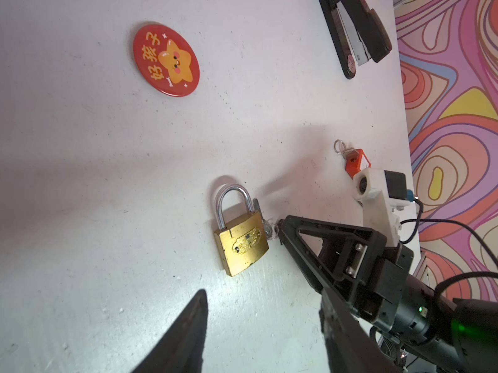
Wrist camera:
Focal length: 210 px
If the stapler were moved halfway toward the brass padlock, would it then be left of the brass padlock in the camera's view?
no

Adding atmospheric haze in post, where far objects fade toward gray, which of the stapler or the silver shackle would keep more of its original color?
the silver shackle

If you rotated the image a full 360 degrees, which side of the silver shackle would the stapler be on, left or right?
right

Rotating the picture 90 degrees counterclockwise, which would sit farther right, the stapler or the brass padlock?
the brass padlock

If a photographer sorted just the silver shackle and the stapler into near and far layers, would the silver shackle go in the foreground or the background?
the foreground

